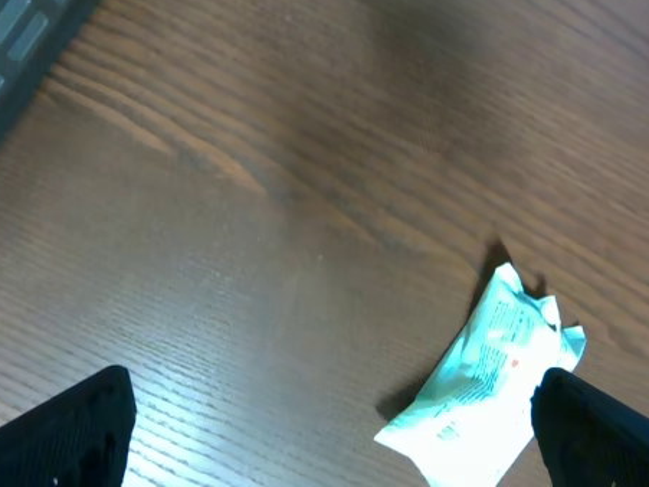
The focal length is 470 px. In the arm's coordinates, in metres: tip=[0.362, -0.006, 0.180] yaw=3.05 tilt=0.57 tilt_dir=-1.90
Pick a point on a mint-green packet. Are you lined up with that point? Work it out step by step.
Mint-green packet: pixel (485, 365)
Where the gripper would land: (281, 313)
Offset right in the image ≈ 0.116 m
Offset up in the image ≈ -0.029 m
Image right, in the arm's axes = (cos(yaw), sin(yaw)) = (cos(3.05), sin(3.05)) = (-0.996, 0.091)
Image up, in the arm's axes = (-sin(yaw), cos(yaw)) = (-0.091, -0.996)
Move = offset right × image right + offset up × image up = 0.116 × (-0.996, 0.091) + (-0.029) × (-0.091, -0.996) = (-0.113, 0.039) m
Goal = tip + move = (0.362, -0.006) + (-0.113, 0.039) = (0.249, 0.033) m
Length of the move = √((-0.113)² + 0.039²) = 0.120 m
Lined up (within 0.02 m)? 0.120 ≥ 0.02, so no
